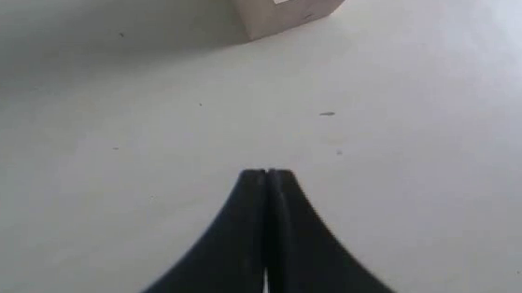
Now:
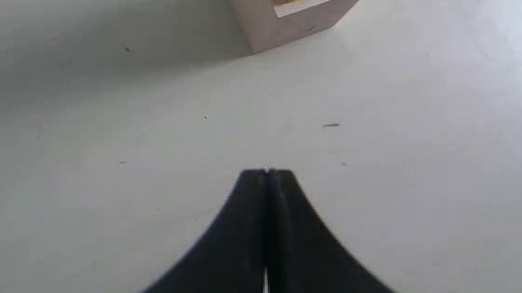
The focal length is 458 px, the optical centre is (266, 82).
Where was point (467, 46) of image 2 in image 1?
[464, 36]
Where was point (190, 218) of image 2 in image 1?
[183, 206]
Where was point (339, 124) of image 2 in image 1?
[334, 113]
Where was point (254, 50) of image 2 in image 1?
[250, 38]
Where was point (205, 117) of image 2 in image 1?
[200, 104]
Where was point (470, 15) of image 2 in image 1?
[468, 5]
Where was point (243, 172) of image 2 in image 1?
on the gripper
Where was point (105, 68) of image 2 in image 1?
[98, 53]
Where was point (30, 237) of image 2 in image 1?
[21, 223]
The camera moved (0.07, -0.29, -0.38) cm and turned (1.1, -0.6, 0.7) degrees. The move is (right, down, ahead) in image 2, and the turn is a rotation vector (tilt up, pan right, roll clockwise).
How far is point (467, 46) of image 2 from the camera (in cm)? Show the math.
Match in image 1: (464, 36)
Lens distortion: small
With the camera's turn undone = (464, 36) rotated by (-1.1, 0.6, -0.7) degrees = (469, 42)
Disparity in y = 42 - 46 = -4 px, too small to triangulate
Depth by eye ≈ 43.6 cm
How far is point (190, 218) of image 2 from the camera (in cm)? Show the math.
Match in image 1: (183, 206)
Lens distortion: small
With the camera's turn undone = (183, 206) rotated by (-1.1, 0.6, -0.7) degrees = (189, 216)
Disparity in y = 216 - 218 = -2 px, too small to triangulate
Depth by eye ≈ 33.5 cm
